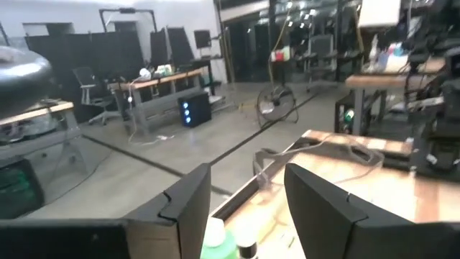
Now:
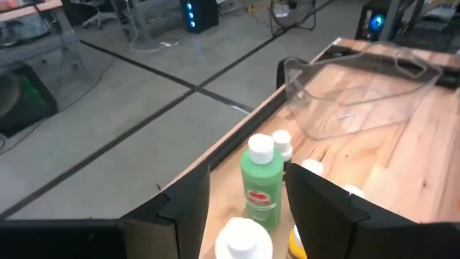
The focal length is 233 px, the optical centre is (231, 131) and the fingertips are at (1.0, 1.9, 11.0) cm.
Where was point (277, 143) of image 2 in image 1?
[248, 229]
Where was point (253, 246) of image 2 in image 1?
out of view
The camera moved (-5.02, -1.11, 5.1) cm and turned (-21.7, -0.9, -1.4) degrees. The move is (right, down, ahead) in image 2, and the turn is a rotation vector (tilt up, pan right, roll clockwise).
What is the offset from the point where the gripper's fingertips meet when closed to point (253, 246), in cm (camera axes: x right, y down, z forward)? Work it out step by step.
Same point in image 1: out of view, so can't triangulate
Depth by eye ≈ 17.7 cm
Right of the camera = (x - centre x) × depth / focal length = (253 - 231) × 17.7 / 233 = 1.7 cm
Down from the camera = (y - centre y) × depth / focal length = (246 - 131) × 17.7 / 233 = 8.7 cm
Offset = (right, down, depth) - fingertips = (1.7, 8.7, 17.7) - (1.0, 1.9, 11.0) = (0.7, 6.8, 6.7) cm
Between the fingers? no
